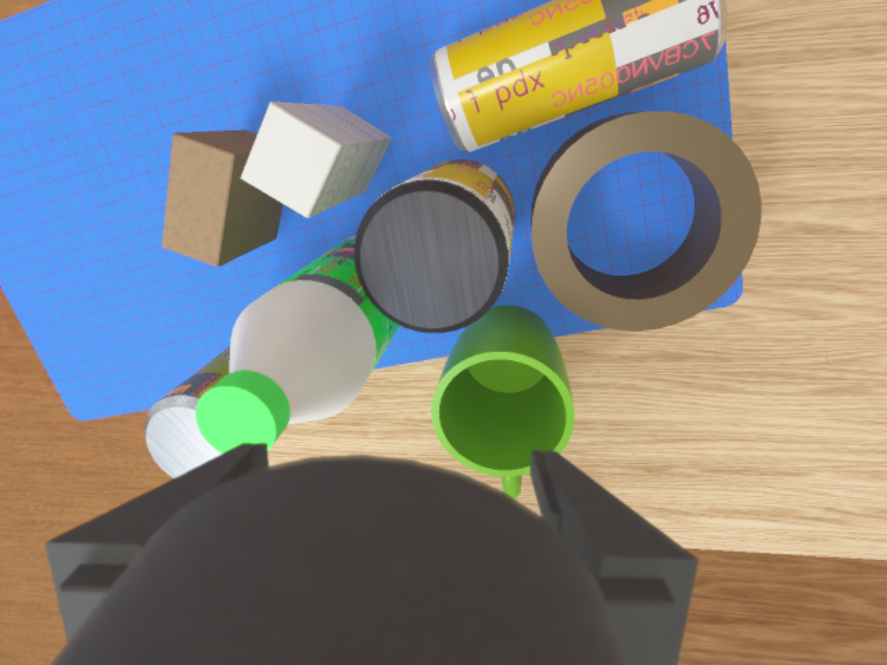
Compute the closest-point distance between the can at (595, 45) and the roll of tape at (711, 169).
0.8 cm
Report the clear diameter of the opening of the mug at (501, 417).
6.6 cm
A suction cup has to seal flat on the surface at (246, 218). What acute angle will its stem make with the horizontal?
0°
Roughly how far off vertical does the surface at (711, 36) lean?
53°
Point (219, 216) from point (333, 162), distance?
8.0 cm
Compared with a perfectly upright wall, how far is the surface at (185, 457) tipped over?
90°
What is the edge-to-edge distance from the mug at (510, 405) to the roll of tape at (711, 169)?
2.1 cm
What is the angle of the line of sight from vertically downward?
23°
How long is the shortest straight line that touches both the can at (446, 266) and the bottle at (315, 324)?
1.0 cm
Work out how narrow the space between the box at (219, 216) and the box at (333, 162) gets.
1.5 cm
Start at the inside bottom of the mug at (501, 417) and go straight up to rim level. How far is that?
8.1 cm
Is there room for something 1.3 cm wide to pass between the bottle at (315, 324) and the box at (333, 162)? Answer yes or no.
Yes
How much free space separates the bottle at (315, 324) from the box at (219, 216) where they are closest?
3.7 cm
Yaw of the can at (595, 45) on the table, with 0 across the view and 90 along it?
20°
